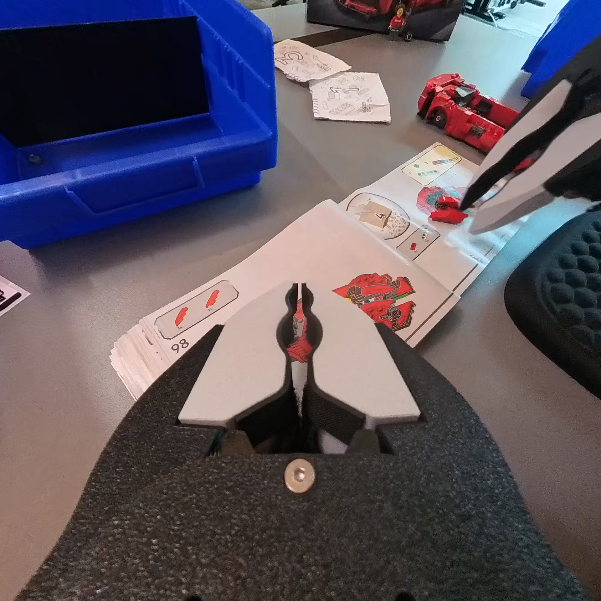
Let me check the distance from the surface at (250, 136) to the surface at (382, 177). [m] About 0.139 m, straight-line.
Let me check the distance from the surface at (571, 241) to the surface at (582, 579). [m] About 0.217 m, straight-line.
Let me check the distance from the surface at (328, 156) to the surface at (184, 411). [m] About 0.277 m, straight-line.
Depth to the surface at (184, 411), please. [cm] I'd estimate 6.6 cm.
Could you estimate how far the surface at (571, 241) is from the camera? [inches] It's 8.0 in away.
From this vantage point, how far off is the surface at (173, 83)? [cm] Estimated at 24.9 cm.
